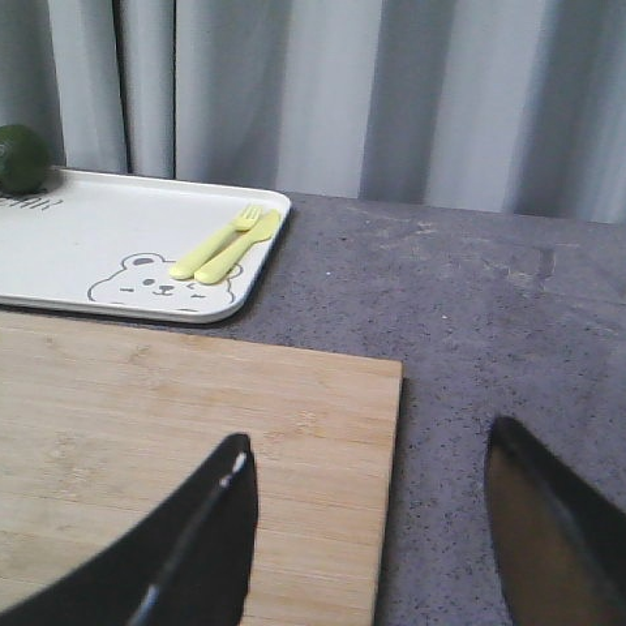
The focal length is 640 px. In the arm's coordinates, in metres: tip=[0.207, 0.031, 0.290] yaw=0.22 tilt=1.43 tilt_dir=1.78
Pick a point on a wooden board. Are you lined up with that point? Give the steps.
Wooden board: at (82, 420)
Where the gripper would land if it went straight down: below the picture
Gap right in the picture ≈ -0.158 m
Gap up in the picture ≈ 0.200 m
Picture right, in the arm's axes = (cos(yaw), sin(yaw)) = (cos(0.22), sin(0.22)) = (0.976, 0.218)
Picture up, in the arm's axes = (-sin(yaw), cos(yaw)) = (-0.218, 0.976)
Move = gap right * picture right + gap up * picture up = -0.158 * (0.976, 0.218) + 0.200 * (-0.218, 0.976) = (-0.198, 0.161) m
Goal = tip + move = (0.207, 0.031) + (-0.198, 0.161) = (0.009, 0.192) m
Distance to move = sqrt((-0.198)^2 + 0.161^2) = 0.255 m
Lined up (within 0.02 m)? 0.255 >= 0.02, so no
